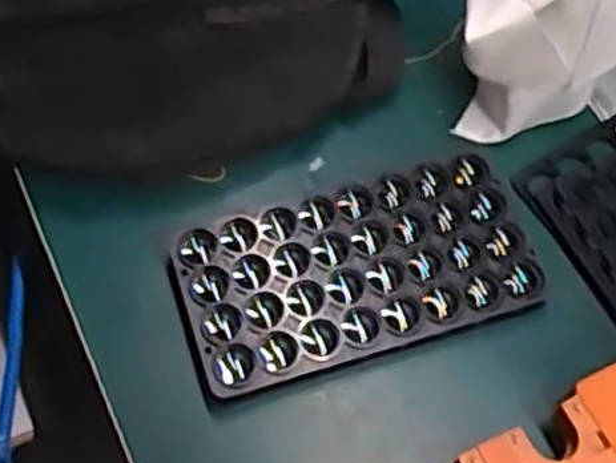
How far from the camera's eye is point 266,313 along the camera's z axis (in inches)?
18.88

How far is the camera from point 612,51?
51.4 centimetres

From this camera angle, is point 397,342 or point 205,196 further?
point 205,196

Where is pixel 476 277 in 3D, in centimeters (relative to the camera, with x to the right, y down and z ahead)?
(9.3, 2.5, 49.7)

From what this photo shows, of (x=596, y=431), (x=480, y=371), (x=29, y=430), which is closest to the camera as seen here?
(x=596, y=431)

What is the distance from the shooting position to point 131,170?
52.5 centimetres

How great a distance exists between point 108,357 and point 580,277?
27.7 centimetres

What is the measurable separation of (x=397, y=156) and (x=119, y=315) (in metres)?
0.196

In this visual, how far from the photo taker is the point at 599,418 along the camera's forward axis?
0.453 m

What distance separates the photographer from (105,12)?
55.3 centimetres

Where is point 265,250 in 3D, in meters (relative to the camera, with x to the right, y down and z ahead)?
(-0.024, 0.011, 0.493)

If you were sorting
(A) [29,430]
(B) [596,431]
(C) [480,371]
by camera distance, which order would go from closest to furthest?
(B) [596,431] < (C) [480,371] < (A) [29,430]

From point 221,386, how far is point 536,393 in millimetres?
173

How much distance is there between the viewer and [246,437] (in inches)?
18.86

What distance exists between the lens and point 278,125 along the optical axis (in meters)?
0.535

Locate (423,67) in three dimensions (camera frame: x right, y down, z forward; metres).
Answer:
(0.075, -0.107, 0.575)

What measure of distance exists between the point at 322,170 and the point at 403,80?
83mm

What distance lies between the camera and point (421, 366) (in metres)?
0.499

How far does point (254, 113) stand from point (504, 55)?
150 mm

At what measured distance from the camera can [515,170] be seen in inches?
21.57

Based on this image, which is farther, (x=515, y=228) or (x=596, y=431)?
(x=515, y=228)

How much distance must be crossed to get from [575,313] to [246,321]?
18.9 centimetres

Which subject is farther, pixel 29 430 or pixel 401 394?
pixel 29 430
